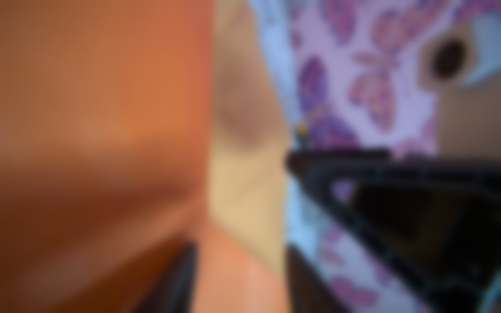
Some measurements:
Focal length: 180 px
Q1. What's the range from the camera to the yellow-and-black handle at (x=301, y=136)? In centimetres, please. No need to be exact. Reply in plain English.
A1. Somewhere near 45 centimeters.

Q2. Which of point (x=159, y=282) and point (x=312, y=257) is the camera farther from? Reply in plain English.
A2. That's point (x=312, y=257).

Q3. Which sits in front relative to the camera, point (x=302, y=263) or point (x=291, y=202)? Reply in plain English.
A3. Point (x=302, y=263) is nearer.

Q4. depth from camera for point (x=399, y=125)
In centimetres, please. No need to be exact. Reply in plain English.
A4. Maybe 49 centimeters.

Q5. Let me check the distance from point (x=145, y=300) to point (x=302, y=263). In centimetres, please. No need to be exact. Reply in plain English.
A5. My estimate is 6 centimeters.

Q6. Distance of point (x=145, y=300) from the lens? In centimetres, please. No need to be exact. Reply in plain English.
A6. The depth is 6 centimeters.

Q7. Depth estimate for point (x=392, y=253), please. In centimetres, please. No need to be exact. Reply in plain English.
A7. Estimated at 8 centimeters.

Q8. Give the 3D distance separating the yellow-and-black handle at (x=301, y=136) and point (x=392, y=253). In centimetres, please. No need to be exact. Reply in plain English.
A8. Best guess: 39 centimeters.

